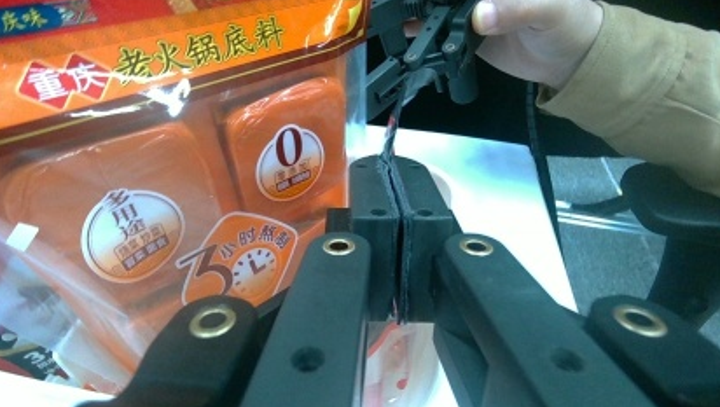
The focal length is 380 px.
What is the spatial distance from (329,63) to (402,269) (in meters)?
0.109

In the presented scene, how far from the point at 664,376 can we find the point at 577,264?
1.301 m

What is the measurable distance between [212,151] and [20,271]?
0.235 ft

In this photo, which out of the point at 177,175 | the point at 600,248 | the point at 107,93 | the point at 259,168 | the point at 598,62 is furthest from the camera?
the point at 600,248

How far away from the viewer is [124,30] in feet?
0.377

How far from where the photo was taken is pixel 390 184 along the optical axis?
0.107m

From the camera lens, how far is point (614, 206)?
1298mm

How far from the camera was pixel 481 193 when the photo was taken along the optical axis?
34.6 cm

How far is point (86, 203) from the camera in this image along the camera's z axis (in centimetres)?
12.3

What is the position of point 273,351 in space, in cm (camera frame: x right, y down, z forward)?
(-1.2, 2.1, 5.3)

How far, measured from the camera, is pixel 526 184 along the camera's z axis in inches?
14.09

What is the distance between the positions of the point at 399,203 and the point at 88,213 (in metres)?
0.104

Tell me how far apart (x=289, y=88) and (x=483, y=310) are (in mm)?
125

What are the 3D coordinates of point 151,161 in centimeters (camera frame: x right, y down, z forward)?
(-7.3, -1.5, 13.2)

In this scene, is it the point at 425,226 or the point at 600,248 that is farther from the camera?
the point at 600,248

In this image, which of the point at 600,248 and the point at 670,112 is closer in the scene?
the point at 670,112

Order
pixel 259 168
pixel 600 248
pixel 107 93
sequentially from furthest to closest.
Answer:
pixel 600 248 → pixel 259 168 → pixel 107 93

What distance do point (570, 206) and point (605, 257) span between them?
8.54 inches

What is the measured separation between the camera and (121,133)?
122 millimetres

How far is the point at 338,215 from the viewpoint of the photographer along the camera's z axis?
0.104 metres

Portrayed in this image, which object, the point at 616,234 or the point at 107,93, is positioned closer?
the point at 107,93

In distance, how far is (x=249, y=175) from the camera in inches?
6.26

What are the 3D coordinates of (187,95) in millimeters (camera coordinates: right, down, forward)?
(-60, -38, 132)
